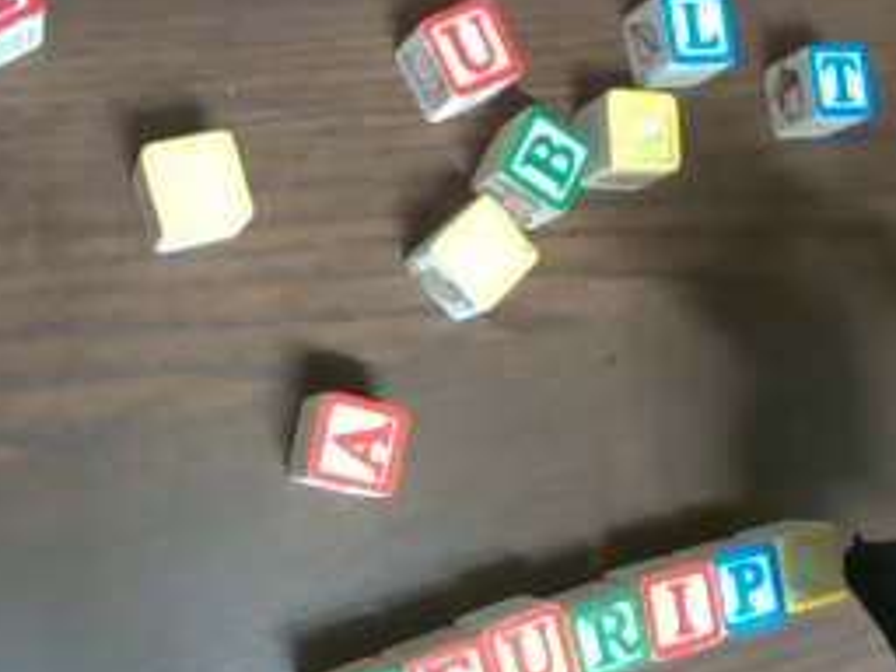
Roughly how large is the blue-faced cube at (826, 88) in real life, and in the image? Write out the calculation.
Actual size ≈ 4.5 cm
Opposite edges: (767, 97), (878, 81)
Size in pixels = sqrt((878 - 767)^2 + (97 - 81)^2) = 112 px
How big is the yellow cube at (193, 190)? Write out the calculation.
Actual size ≈ 3.4 cm
Opposite edges: (180, 137), (206, 242)
Size in pixels = sqrt((206 - 180)^2 + (242 - 137)^2) = 108 px
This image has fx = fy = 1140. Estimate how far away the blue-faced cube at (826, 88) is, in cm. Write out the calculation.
Distance from the camera = focal length * actual size / size in pixels = 1140 * 4.5 / 112 = 45.8 cm
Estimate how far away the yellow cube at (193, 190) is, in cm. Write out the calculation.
Distance from the camera = focal length * actual size / size in pixels = 1140 * 3.4 / 108 = 35.9 cm
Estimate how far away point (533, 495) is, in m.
0.43
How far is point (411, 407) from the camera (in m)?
0.42
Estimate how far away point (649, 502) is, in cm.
45.1
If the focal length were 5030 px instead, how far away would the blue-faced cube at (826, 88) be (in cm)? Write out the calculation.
Distance from the camera = focal length * actual size / size in pixels = 5030 * 4.5 / 112 = 202.1 cm
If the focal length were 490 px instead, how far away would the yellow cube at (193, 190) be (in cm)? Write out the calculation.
Distance from the camera = focal length * actual size / size in pixels = 490 * 3.4 / 108 = 15.4 cm
